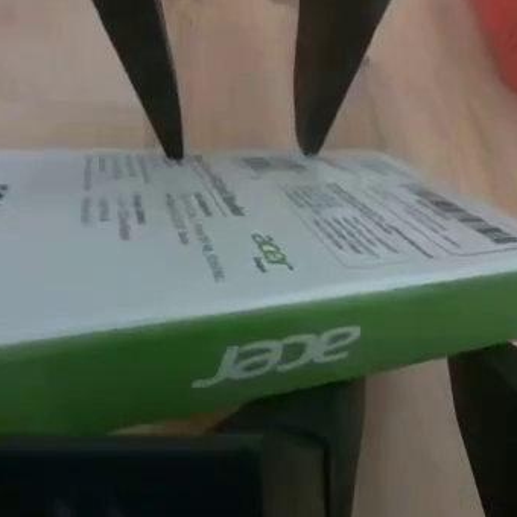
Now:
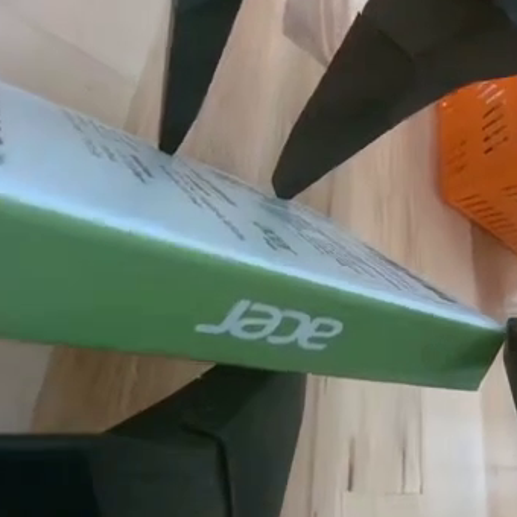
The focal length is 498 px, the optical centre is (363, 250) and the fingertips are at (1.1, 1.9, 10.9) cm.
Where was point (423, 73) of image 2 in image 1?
out of view
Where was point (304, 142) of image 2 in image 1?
[306, 84]
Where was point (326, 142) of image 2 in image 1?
[321, 69]
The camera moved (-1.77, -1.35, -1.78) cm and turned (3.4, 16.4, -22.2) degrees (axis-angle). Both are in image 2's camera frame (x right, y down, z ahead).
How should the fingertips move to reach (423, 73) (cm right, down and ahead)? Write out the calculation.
Same point in image 1: out of view, so can't triangulate
Depth ≈ 11.8 cm
Right of the camera = (x - centre x) × depth / focal length = (423 - 363) × 11.8 / 498 = 1.4 cm
Down from the camera = (y - centre y) × depth / focal length = (73 - 250) × 11.8 / 498 = -4.2 cm
From the fingertips = (right, down, depth) - fingertips = (1.4, -4.2, 11.8) - (1.1, 1.9, 10.9) = (0.3, -6.1, 0.9) cm
Between the fingers? no
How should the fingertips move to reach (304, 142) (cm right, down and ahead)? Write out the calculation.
Same point in image 1: (306, 84)
Lens distortion: small
Without the rotation = (306, 84) rotated by (-3.4, -16.4, 22.2) degrees = (225, 70)
Parallax in x = 225 - 304 = -79 px
Pixels from centre = 225 - 363 = -138 px
Depth = (focal length × move right - pixels from centre × move ahead) / parallax = (498 × (-1.77) - (-138) × (-1.78)) / (-79) = (-881.46 - 245.64) / (-79) = -1127.1 / (-79) = 14.3 cm
Right of the camera = (x - centre x) × depth / focal length = (304 - 363) × 14.3 / 498 = -1.7 cm
Down from the camera = (y - centre y) × depth / focal length = (142 - 250) × 14.3 / 498 = -3.1 cm
From the fingertips = (right, down, depth) - fingertips = (-1.7, -3.1, 14.3) - (1.1, 1.9, 10.9) = (-2.8, -5.0, 3.4) cm
Between the fingers? no
